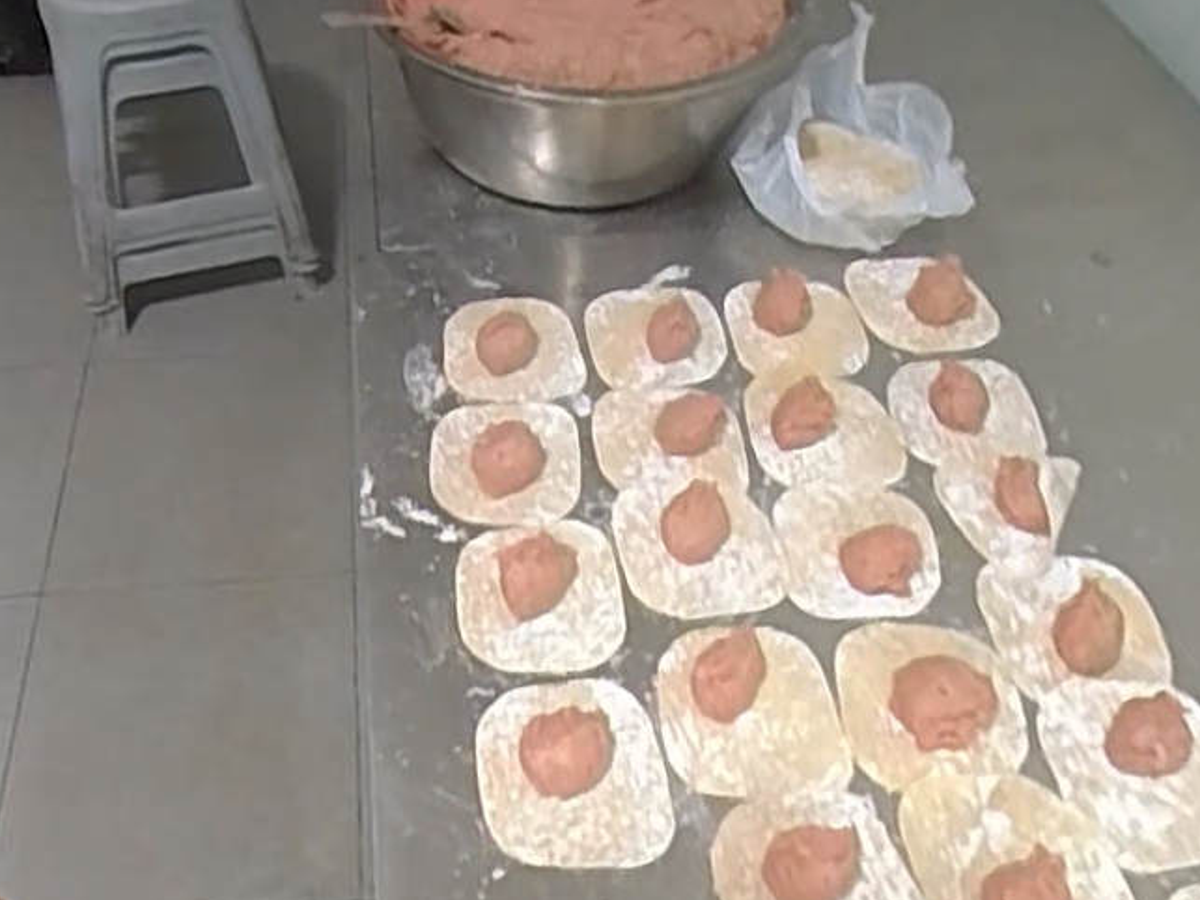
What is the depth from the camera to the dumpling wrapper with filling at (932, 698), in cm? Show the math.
Edges: (838, 707), (1024, 708)
True size across the line of sight ≈ 8.2 cm
Size in the image = √((1024 − 838)² + (708 − 707)²) = 186 px
Focal length ≈ 1140 px
Distance = focal length × true size / size in the image = 1140 × 8.2 / 186 = 50.3 cm
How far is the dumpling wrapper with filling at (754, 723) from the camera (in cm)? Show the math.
Edges: (656, 719), (840, 719)
True size across the line of sight ≈ 8.0 cm
Size in the image = 840 − 656 = 184 px
Distance = focal length × true size / size in the image = 1140 × 8.0 / 184 = 49.6 cm
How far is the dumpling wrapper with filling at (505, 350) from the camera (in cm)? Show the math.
Edges: (442, 351), (582, 351)
True size across the line of sight ≈ 8.0 cm
Size in the image = 582 − 442 = 140 px
Distance = focal length × true size / size in the image = 1140 × 8.0 / 140 = 65.1 cm
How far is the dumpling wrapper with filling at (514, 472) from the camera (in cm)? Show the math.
Edges: (427, 464), (582, 464)
True size across the line of sight ≈ 8.1 cm
Size in the image = 582 − 427 = 155 px
Distance = focal length × true size / size in the image = 1140 × 8.1 / 155 = 59.6 cm
